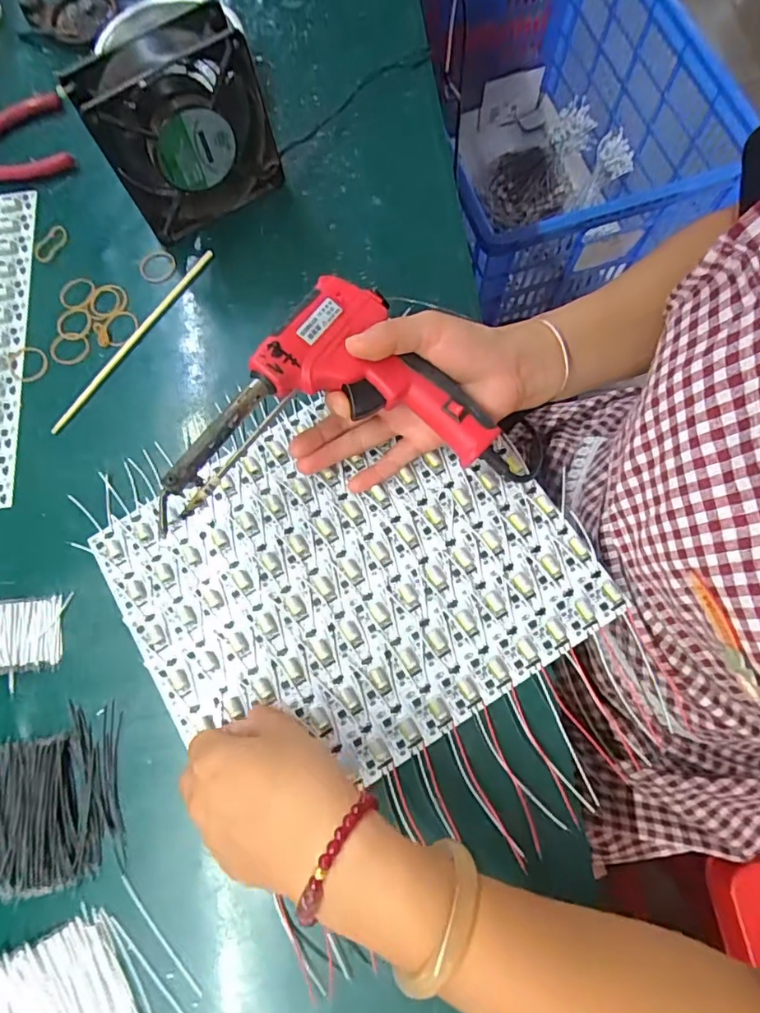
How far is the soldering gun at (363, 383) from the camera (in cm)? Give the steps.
Edges: (159, 531), (532, 475)
Actual size ≈ 23.8 cm
Apparent size = √((532 − 159)² + (531 − 475)²) = 377 px
Focal length ≈ 540 px
Distance = focal length × actual size ÷ apparent size = 540 × 23.8 ÷ 377 = 34.1 cm
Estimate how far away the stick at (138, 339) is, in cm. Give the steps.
Edges: (213, 252), (51, 433)
Actual size ≈ 19.5 cm
Apparent size = √((213 − 51)² + (433 − 252)²) = 243 px
Distance = focal length × actual size ÷ apparent size = 540 × 19.5 ÷ 243 = 43.3 cm
